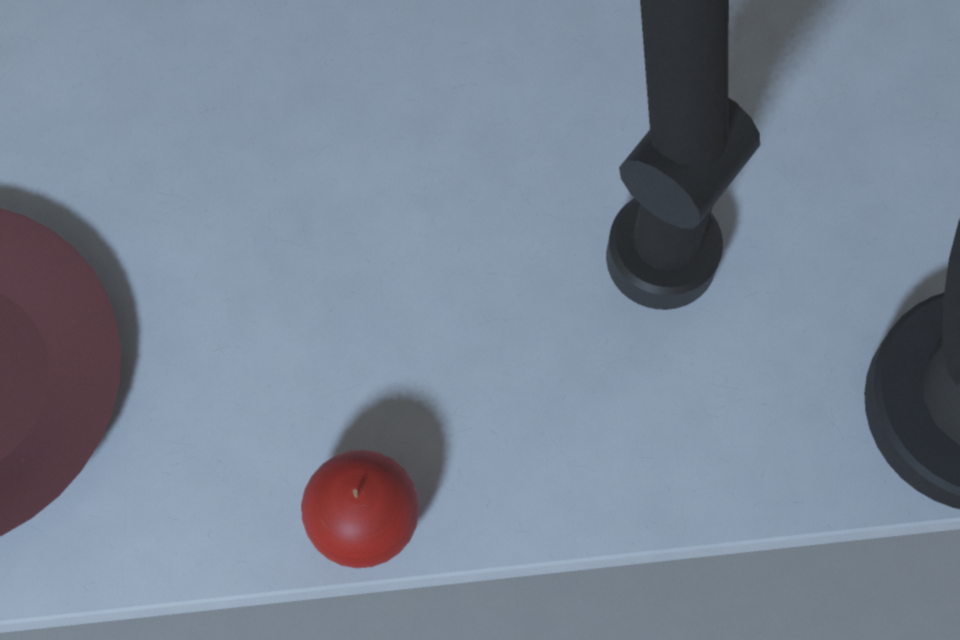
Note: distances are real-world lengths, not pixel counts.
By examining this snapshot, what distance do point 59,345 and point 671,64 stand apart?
0.468 m

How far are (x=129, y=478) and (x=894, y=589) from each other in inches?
42.94

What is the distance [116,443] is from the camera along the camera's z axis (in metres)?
1.033

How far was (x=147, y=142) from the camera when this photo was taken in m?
1.109

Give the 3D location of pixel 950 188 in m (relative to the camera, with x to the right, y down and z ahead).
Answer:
(0.325, -0.091, 1.096)

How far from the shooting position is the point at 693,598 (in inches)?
71.96

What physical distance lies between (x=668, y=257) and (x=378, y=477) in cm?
23.4

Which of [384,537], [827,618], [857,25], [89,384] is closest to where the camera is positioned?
[384,537]

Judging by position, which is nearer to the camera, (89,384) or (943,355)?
(943,355)

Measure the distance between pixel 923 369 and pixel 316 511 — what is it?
1.296 ft

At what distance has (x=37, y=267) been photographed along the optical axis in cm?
106.2

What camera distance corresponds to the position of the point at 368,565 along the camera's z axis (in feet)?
3.181

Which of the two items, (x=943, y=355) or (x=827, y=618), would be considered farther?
(x=827, y=618)

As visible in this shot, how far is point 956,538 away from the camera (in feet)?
6.076

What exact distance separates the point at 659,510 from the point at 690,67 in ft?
1.065

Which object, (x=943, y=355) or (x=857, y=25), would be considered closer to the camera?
(x=943, y=355)

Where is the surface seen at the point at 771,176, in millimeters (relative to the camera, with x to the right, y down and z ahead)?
(202, -99, 1100)

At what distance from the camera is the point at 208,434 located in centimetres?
103.5

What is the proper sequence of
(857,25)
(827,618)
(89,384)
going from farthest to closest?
1. (827,618)
2. (857,25)
3. (89,384)

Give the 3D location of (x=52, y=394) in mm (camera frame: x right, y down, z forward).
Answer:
(-280, 49, 1039)

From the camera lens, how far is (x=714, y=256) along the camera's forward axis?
104.1 centimetres

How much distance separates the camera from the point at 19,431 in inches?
40.63

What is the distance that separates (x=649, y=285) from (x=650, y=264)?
0.014 metres
